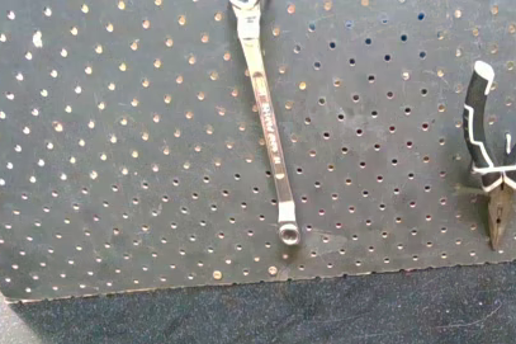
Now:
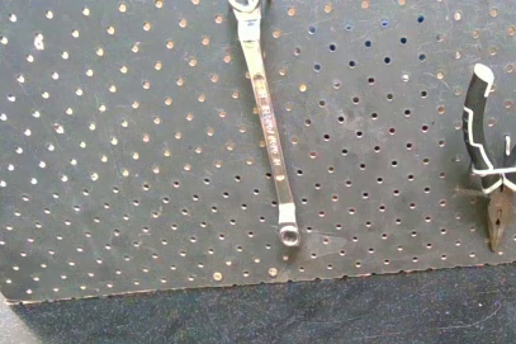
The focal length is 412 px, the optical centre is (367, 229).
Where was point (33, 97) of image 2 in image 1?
[32, 95]
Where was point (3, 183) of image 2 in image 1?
[2, 181]
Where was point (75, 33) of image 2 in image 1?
[74, 31]
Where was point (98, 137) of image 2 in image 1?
[97, 135]
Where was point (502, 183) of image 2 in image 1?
[503, 181]
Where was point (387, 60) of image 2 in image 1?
[387, 57]
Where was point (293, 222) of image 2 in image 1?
[293, 221]
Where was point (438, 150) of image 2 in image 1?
[438, 148]
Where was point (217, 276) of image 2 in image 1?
[216, 274]
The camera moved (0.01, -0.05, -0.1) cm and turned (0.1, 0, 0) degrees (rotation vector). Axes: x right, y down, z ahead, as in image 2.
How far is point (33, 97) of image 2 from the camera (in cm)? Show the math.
Match in image 1: (32, 95)
Lens distortion: small
Without the rotation = (32, 95) rotated by (-0.1, 0, 0) degrees = (32, 96)
Shift in x = 32 − 33 = -1 px, too small to triangulate
Depth ≈ 31.0 cm
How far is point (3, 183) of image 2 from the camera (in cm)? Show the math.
Match in image 1: (2, 181)
Lens distortion: small
Without the rotation = (2, 181) rotated by (-0.1, 0, 0) degrees = (2, 182)
Shift in x = 2 − 3 = -1 px, too small to triangulate
Depth ≈ 33.9 cm
